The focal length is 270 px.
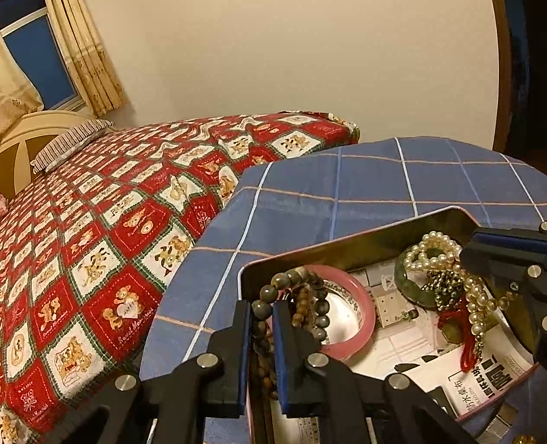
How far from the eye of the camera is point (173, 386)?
61mm

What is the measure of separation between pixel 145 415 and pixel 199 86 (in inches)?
86.16

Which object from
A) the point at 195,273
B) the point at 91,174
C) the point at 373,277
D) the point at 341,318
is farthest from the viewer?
the point at 91,174

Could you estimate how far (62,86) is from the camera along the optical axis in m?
1.385

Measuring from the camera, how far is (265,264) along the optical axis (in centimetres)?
20.0

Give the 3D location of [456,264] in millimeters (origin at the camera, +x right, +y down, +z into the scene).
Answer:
(114, 24, 134)

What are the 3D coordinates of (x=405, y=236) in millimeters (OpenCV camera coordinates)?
(112, 11, 206)

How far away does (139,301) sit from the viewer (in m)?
0.262

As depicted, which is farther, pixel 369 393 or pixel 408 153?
pixel 408 153

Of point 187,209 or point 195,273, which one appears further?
point 187,209

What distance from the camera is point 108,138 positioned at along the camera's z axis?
122.1 cm

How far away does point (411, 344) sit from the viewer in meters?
0.161

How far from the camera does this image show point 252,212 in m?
0.304

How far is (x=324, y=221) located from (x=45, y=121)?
6.997 feet

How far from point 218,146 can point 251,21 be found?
4.276 ft

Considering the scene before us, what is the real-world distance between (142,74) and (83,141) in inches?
37.10

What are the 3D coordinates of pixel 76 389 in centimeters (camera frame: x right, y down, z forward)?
(-21.7, 18.2, 18.8)

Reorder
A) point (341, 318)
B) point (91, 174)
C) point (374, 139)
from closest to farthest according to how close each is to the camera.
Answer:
point (341, 318)
point (91, 174)
point (374, 139)

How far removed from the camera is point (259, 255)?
0.261m

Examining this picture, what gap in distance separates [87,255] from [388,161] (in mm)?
459

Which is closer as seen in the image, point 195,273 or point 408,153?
point 195,273

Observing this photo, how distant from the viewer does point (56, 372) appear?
0.194 metres

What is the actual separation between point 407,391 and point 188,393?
6.3 centimetres
